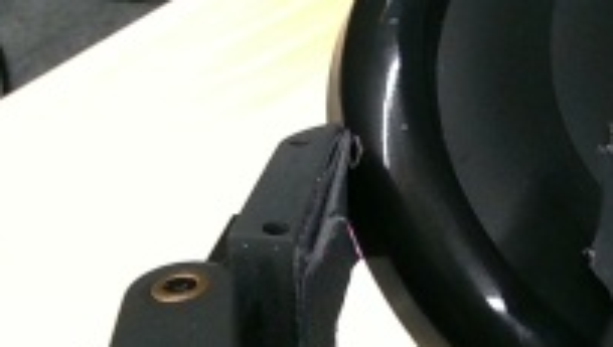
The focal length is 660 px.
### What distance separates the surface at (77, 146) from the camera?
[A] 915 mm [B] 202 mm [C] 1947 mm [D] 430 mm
D

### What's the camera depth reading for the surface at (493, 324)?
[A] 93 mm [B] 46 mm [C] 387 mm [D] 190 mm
A

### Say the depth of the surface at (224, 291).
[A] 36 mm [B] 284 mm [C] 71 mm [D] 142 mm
C

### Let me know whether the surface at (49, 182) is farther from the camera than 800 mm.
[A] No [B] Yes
A

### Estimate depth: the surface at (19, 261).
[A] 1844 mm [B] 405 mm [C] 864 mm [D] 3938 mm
B

